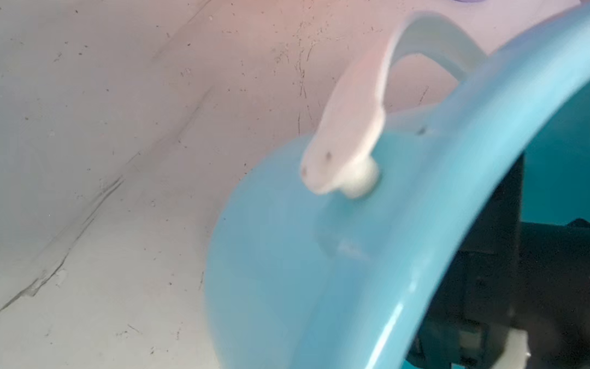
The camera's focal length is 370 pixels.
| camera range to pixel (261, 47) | 361 mm |
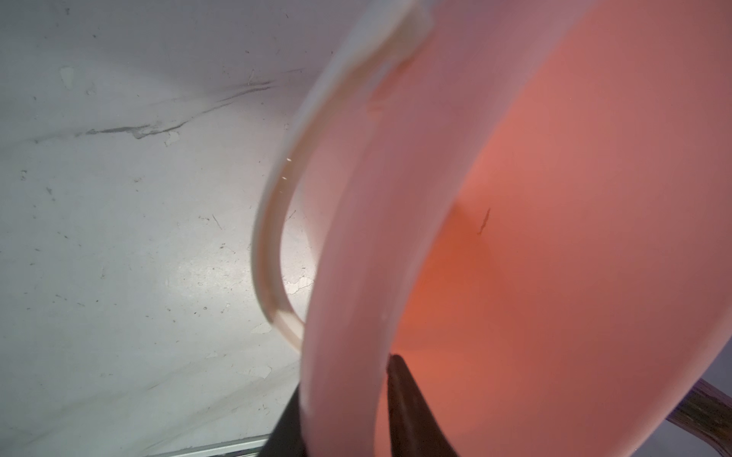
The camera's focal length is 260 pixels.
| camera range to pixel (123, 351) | 203 mm |
